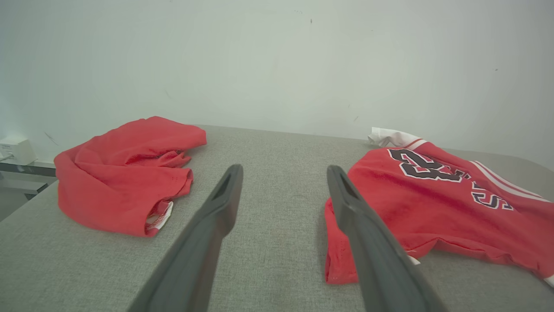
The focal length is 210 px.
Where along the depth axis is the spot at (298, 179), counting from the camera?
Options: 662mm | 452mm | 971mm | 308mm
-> 308mm
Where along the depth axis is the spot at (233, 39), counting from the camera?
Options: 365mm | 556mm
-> 556mm
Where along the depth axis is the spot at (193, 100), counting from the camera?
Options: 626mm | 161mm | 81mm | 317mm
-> 626mm
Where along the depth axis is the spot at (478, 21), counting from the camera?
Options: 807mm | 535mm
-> 535mm
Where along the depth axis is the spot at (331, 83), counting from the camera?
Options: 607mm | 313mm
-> 607mm
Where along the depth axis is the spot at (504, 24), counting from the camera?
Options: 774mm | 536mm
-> 536mm
